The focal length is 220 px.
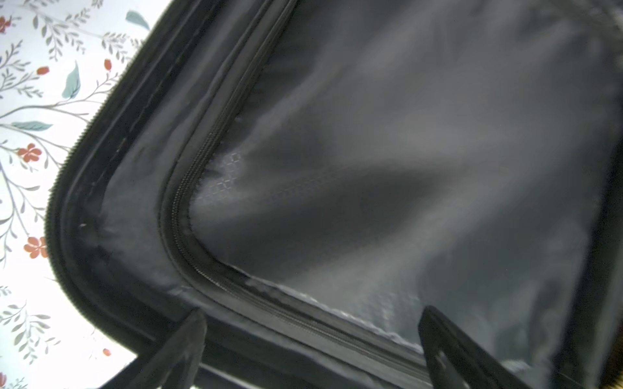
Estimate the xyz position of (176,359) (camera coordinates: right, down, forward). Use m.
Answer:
(-0.047, 0.053, 0.075)

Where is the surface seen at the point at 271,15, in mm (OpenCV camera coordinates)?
(-27, -115, 149)

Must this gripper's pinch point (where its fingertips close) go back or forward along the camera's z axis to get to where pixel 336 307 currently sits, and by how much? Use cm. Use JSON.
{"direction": "forward", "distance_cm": 4.3}

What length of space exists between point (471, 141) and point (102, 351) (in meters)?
0.35

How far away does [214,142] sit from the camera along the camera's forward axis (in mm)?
143

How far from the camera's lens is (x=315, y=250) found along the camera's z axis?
143mm

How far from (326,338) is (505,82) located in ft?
0.72

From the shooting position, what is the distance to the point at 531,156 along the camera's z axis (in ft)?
0.54

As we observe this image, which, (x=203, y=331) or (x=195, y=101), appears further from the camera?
(x=195, y=101)

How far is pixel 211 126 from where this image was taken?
139 millimetres

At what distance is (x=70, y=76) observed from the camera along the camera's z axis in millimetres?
194

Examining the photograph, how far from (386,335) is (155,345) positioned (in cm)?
12.7

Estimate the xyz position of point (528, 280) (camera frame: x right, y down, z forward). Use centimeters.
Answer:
(15.8, 5.8, 15.9)

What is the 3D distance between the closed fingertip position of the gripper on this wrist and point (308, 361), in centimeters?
5.4

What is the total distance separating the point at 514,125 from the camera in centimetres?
16.7

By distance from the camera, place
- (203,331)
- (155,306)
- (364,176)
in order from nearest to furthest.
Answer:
(203,331) < (155,306) < (364,176)

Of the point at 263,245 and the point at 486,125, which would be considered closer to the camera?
the point at 263,245

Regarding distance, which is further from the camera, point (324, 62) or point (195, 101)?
point (324, 62)

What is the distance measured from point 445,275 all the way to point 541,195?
9.4 centimetres

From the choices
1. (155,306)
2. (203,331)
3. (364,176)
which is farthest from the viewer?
(364,176)

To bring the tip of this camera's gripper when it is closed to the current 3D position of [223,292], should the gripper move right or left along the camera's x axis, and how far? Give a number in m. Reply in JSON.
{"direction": "left", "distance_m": 0.051}

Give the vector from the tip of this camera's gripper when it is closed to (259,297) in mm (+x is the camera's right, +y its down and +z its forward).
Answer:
(-30, 6, 36)

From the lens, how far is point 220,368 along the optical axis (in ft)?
0.36

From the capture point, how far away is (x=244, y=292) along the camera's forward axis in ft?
0.42

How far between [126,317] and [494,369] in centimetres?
15.0

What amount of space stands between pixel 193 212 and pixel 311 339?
0.345 feet

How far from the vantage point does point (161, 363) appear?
6.8 centimetres
